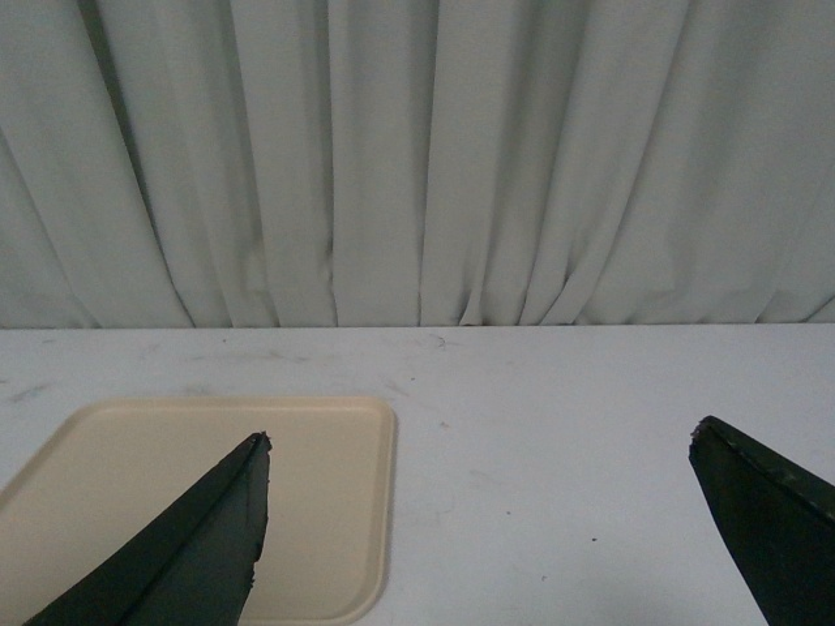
The range from the camera to the plate at <326, 496> is 0.414 metres.
Relative to the gripper, the plate at <326, 496> is on the left.
